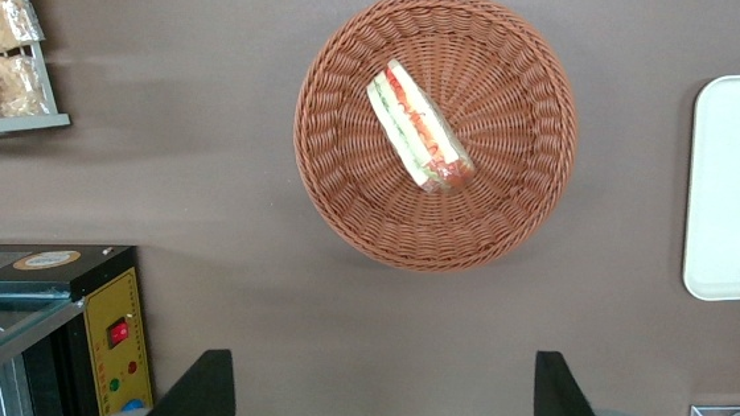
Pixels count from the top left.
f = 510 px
Range to the round basket at (529, 188)? About 56.6 cm.
Is the pointing axis of your fingers within 4 cm of the sandwich at (419, 127)? Nope
For the next grasp on the round basket at (529, 188), shift left or shift right? Right, judging by the image.
From the camera, how far is the sandwich at (419, 127)? 48.4 cm.
